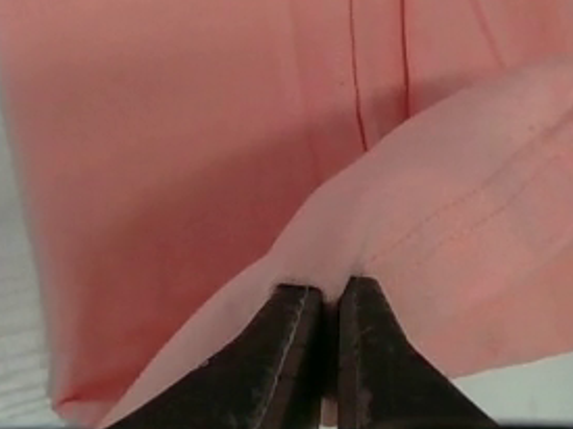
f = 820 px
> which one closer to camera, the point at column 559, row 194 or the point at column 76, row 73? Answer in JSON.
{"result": "point at column 559, row 194"}
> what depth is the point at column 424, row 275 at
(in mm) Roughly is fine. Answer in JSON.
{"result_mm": 166}
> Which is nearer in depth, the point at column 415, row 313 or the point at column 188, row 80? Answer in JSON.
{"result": "point at column 415, row 313"}
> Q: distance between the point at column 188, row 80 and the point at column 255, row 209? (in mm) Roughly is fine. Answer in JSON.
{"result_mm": 48}
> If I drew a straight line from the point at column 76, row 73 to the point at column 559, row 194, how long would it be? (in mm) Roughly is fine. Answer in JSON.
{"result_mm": 144}
